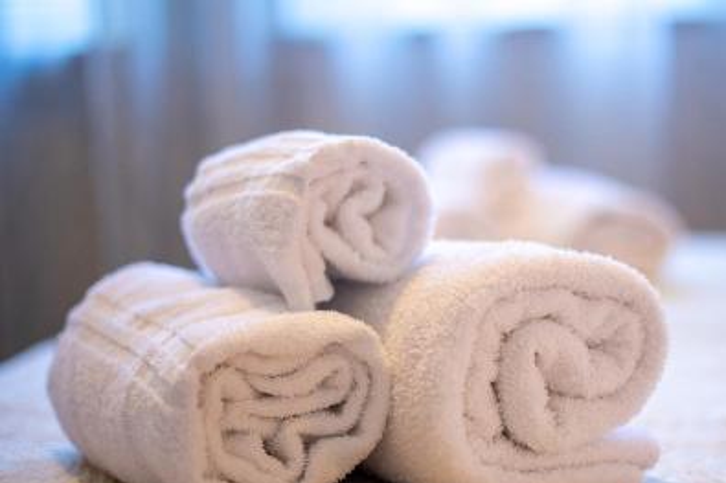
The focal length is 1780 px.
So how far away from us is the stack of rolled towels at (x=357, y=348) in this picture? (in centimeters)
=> Close to 105.4 cm.
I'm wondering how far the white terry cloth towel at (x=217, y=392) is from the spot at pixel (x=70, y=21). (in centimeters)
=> They're about 172.8 cm apart.
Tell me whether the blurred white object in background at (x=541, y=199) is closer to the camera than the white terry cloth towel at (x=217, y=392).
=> no
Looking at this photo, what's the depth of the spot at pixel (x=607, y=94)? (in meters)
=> It's about 2.658 m away.
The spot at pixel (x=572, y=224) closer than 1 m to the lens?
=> no
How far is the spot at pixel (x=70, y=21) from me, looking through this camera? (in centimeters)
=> Maybe 263.1 cm.
